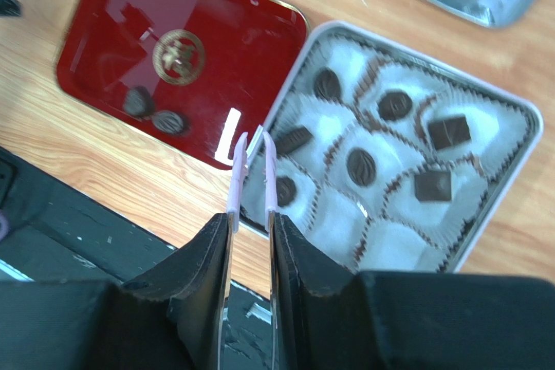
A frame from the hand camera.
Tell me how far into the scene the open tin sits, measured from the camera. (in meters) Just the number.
0.237

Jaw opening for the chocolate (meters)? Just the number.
0.024

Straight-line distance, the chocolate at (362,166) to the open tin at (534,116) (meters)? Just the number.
0.125

